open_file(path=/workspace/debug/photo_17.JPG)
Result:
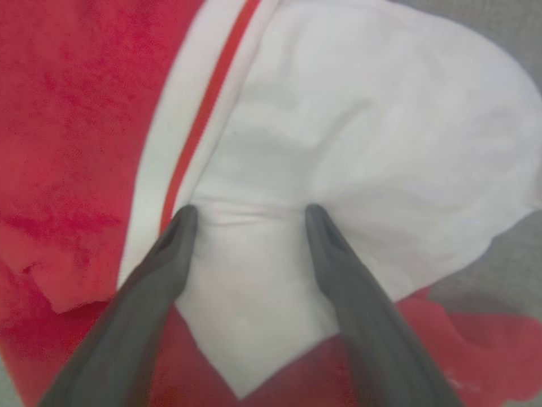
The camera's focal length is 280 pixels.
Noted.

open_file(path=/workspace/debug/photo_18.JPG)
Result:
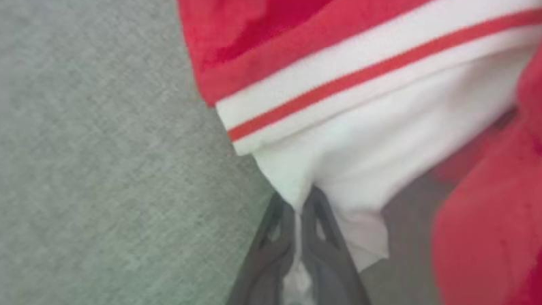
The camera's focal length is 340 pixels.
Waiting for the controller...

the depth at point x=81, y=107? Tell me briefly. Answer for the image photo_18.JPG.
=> Estimated at 112 mm.
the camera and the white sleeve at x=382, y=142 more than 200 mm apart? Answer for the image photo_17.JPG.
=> no
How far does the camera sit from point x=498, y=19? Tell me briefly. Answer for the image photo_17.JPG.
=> It's 110 mm away.
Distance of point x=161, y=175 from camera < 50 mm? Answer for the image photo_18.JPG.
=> no
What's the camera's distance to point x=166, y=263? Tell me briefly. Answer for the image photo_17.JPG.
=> Its depth is about 77 mm.
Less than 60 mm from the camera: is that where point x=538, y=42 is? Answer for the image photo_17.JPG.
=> no
